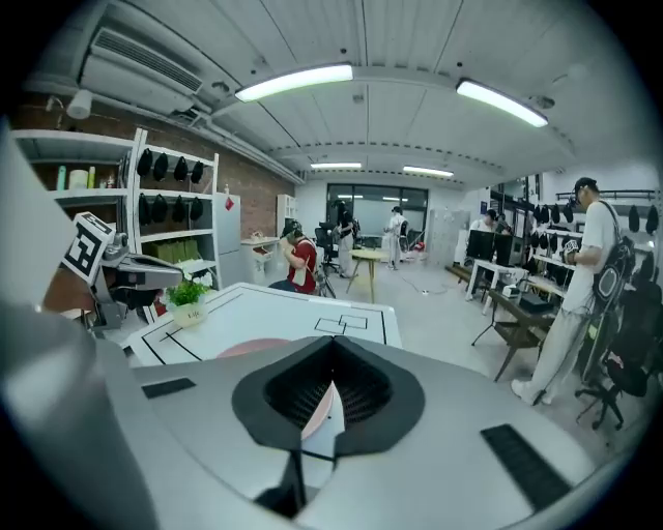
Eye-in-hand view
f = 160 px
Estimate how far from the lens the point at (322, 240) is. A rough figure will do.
4.0 meters.
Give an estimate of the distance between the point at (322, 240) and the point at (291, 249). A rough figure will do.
2.3 meters.
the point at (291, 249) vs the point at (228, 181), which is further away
The point at (228, 181).
